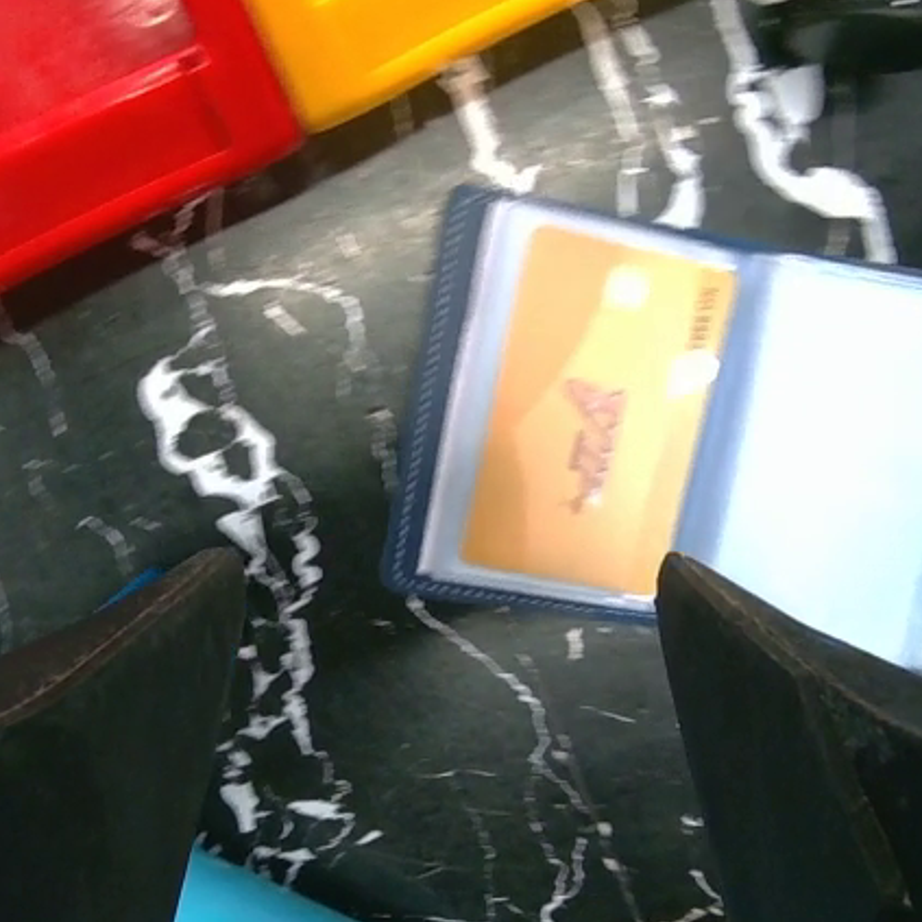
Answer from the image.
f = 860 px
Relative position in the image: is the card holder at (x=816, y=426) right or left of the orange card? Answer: right
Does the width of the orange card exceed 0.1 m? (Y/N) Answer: N
